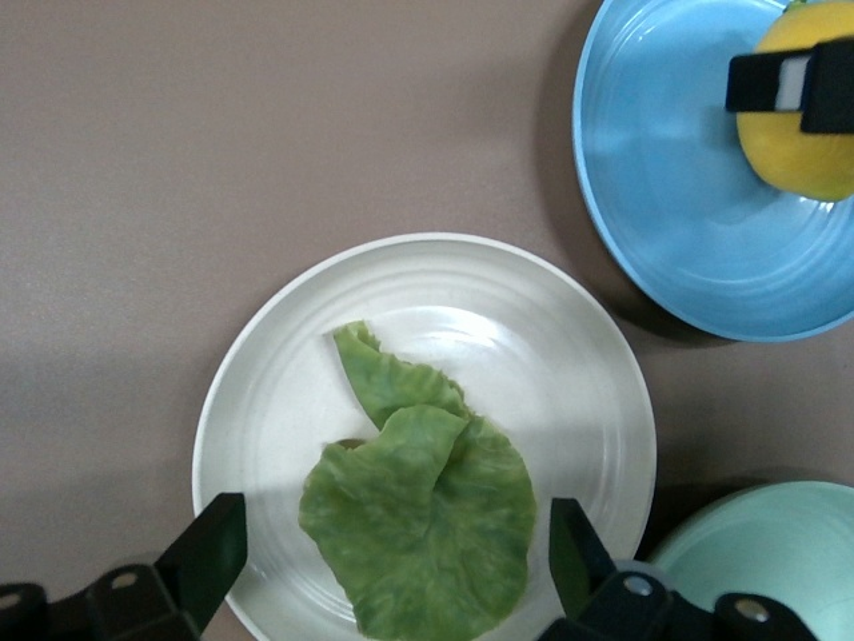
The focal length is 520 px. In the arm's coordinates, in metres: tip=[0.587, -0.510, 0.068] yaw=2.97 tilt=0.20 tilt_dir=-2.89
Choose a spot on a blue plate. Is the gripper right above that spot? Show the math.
Blue plate: pixel (742, 257)
Spot straight below the gripper: (384, 475)
Gap right in the image ≈ 0.185 m
Gap up in the image ≈ 0.094 m
Image right, in the arm's axes = (cos(yaw), sin(yaw)) = (cos(2.97), sin(2.97)) = (-0.985, 0.171)
Image up, in the arm's axes = (-sin(yaw), cos(yaw)) = (-0.171, -0.985)
Move = gap right × image right + gap up × image up = 0.185 × (-0.985, 0.171) + 0.094 × (-0.171, -0.985) = (-0.198, -0.061) m
Goal = tip + move = (0.587, -0.510) + (-0.198, -0.061) = (0.389, -0.571) m
Distance to move = √((-0.198)² + (-0.061)²) = 0.207 m
Lined up (within 0.02 m)? 0.207 ≥ 0.02, so no
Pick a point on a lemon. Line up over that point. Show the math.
Lemon: pixel (810, 166)
Spot straight below the gripper: (384, 475)
Gap right in the image ≈ 0.189 m
Gap up in the image ≈ 0.129 m
Image right, in the arm's axes = (cos(yaw), sin(yaw)) = (cos(2.97), sin(2.97)) = (-0.985, 0.171)
Image up, in the arm's axes = (-sin(yaw), cos(yaw)) = (-0.171, -0.985)
Move = gap right × image right + gap up × image up = 0.189 × (-0.985, 0.171) + 0.129 × (-0.171, -0.985) = (-0.208, -0.095) m
Goal = tip + move = (0.587, -0.510) + (-0.208, -0.095) = (0.379, -0.605) m
Distance to move = √((-0.208)² + (-0.095)²) = 0.229 m
Lined up before the move (within 0.02 m)? 0.229 ≥ 0.02, so no
